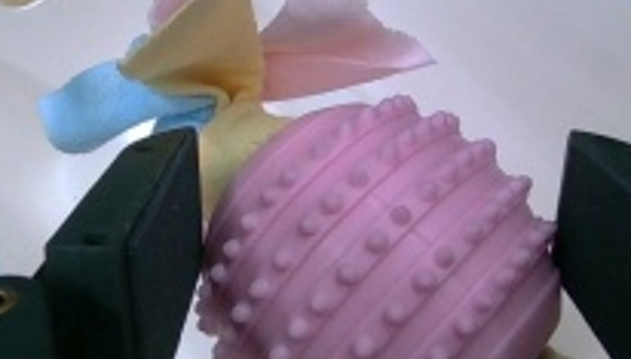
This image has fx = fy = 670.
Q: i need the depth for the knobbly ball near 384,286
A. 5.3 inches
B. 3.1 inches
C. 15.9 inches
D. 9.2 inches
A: B
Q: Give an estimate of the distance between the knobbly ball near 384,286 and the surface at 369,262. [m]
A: 0.003 meters.
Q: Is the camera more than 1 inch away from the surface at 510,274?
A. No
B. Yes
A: B
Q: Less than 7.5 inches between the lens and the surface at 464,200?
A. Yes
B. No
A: A
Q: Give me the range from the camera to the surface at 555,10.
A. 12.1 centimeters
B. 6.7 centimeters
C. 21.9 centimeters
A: C
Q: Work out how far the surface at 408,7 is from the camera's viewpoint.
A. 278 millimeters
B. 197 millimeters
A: A
